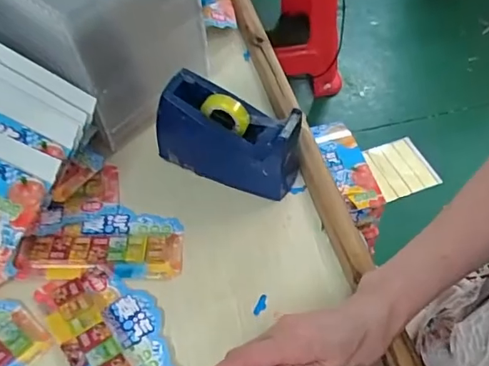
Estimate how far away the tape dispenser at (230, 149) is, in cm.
47.1
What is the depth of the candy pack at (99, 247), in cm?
44.8
